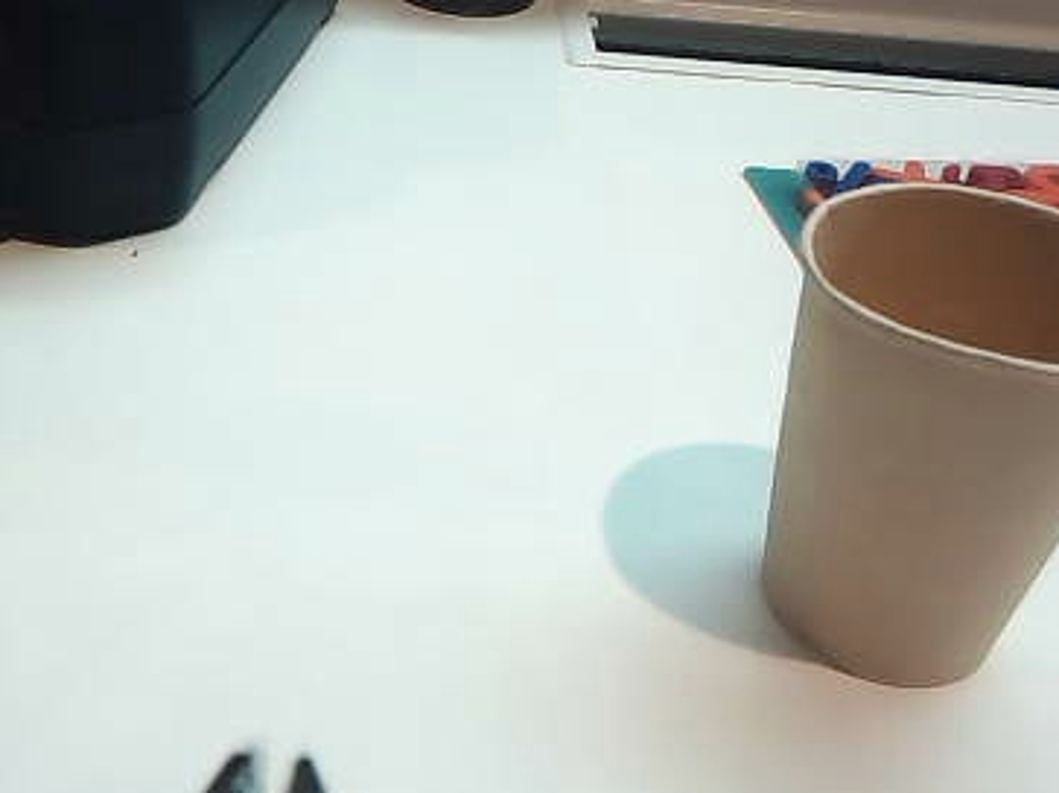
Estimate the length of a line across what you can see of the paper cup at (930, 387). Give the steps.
True size ≈ 10.9 cm
Edge pixels: (777, 615), (1050, 211)
Apparent size = √((1050 − 777)² + (615 − 211)²) = 488 px
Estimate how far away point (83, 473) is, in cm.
33.7
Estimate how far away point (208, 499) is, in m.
0.332
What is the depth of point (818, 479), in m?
0.283
